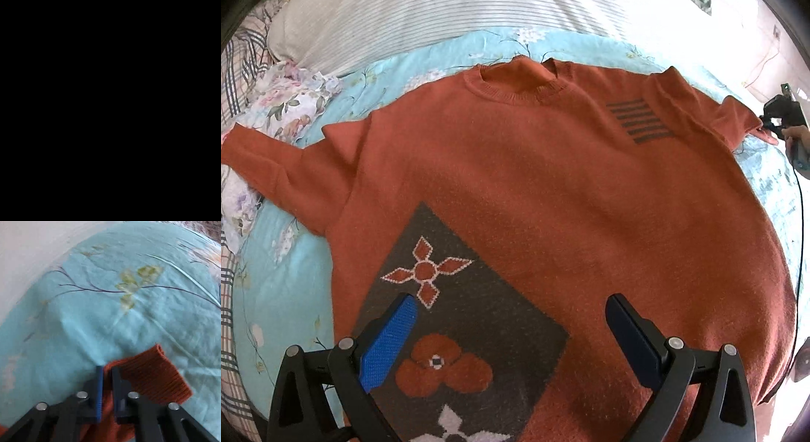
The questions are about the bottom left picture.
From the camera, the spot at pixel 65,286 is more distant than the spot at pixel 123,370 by 76 mm.
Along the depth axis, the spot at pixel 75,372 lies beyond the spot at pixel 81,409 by 66 mm.
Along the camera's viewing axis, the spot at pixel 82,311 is 161 mm out.
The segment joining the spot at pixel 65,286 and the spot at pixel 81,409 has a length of 184 mm.
